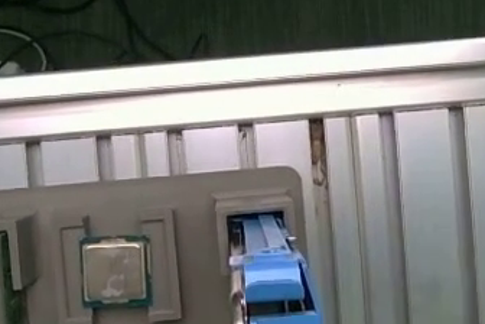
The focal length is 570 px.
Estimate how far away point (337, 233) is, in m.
0.323
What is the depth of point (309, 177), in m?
0.324
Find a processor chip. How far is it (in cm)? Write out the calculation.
Pixel: (116, 261)
Opposite edges: (114, 238), (116, 306)
Apparent span = √((116 − 114)² + (306 − 238)²) = 68 px
Physical span ≈ 3.6 cm
Distance = focal length × physical span ÷ apparent span = 570 × 3.6 ÷ 68 = 30.2 cm
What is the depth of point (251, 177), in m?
0.314
